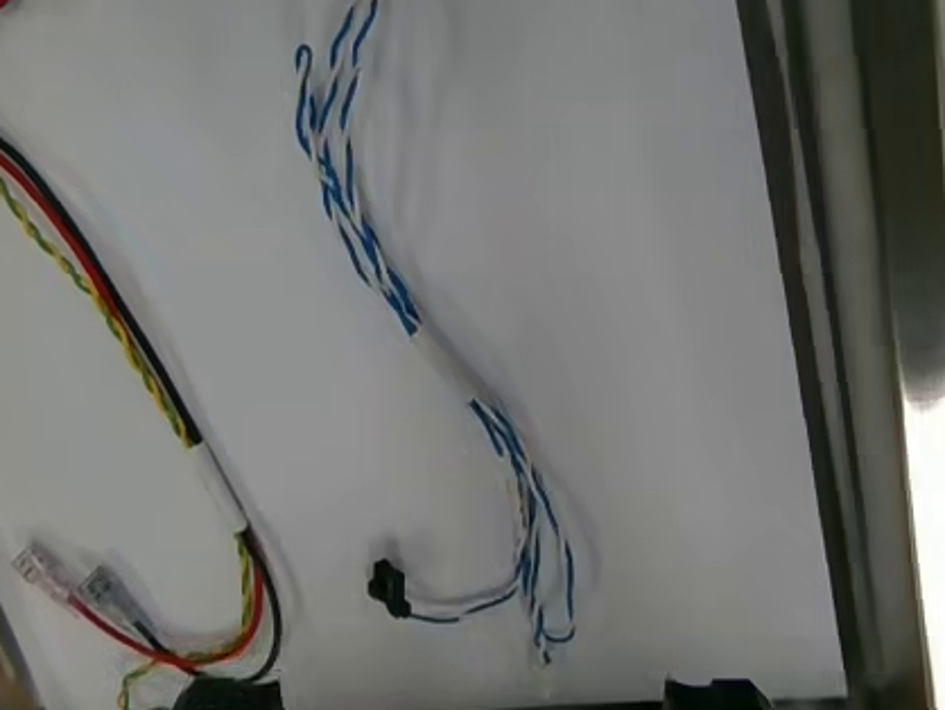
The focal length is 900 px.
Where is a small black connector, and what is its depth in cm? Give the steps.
Position in the image: (383, 582)
Endpoints: (381, 559), (393, 617)
Size in the image = √((393 - 381)² + (617 - 559)²) = 59 px
Actual size ≈ 1.5 cm
Depth = focal length · actual size / size in the image = 900 · 1.5 / 59 = 22.9 cm
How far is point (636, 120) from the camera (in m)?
0.17
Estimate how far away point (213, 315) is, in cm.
20.0
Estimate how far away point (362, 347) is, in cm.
19.7
